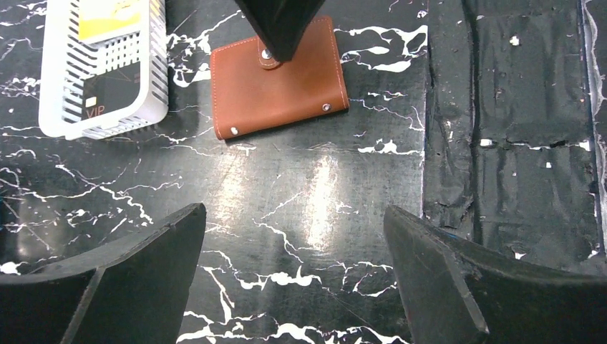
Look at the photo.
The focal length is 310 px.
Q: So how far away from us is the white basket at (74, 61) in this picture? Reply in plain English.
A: The white basket at (74, 61) appears at a camera distance of 28.9 cm.
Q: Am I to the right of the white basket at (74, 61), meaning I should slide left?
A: yes
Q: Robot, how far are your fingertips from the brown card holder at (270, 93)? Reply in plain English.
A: From the fingertips, the distance to the brown card holder at (270, 93) comes to 11.6 cm.
